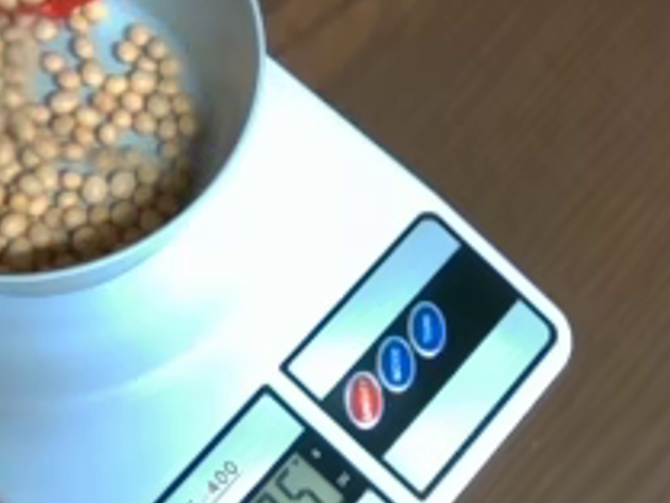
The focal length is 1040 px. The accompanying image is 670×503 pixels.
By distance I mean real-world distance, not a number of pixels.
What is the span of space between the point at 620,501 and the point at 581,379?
39mm

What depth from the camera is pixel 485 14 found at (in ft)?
1.227

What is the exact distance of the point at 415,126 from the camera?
354 mm

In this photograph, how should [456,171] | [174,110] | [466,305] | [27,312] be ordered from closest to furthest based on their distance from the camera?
1. [27,312]
2. [174,110]
3. [466,305]
4. [456,171]

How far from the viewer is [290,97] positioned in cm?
32.5

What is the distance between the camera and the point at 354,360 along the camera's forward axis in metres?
0.300

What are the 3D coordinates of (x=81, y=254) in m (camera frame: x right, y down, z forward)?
(-0.067, 0.001, 0.270)

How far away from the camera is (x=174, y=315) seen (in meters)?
0.285

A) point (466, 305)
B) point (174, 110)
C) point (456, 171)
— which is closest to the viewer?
point (174, 110)

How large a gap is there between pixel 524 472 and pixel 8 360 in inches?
6.12

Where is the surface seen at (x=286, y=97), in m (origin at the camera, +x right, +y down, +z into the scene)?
(-0.015, -0.046, 0.324)

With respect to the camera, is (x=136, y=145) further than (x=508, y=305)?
No

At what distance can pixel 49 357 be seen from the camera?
271 mm

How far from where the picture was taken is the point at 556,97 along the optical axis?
366mm

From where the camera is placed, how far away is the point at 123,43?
0.977ft

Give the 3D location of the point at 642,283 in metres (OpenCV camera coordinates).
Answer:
(0.098, 0.011, 0.345)

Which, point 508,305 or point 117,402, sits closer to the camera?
point 117,402

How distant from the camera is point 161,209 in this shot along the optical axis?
0.281 meters

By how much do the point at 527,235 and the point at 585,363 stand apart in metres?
0.045

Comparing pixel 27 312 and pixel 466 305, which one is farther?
pixel 466 305

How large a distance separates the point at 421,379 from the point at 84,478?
0.100 metres

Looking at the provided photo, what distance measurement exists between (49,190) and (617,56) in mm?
206

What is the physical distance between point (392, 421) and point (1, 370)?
0.110 meters
